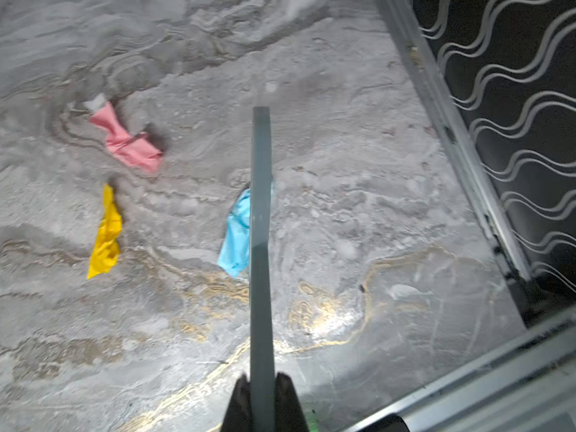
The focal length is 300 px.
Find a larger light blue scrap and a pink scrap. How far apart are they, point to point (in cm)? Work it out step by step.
Larger light blue scrap: at (234, 259), depth ≈ 29.6 cm
Pink scrap: at (134, 150), depth ≈ 28.6 cm
Offset in the image plane ≈ 13.7 cm
Depth offset = 29.6 − 28.6 = 1.0 cm
Straight-line distance = √(offset in the image plane² + depth offset²) = √(13.7² + 1.0²) = 13.7 cm
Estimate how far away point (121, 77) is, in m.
0.300
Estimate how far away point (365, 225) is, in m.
0.302
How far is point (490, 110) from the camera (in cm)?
29.5
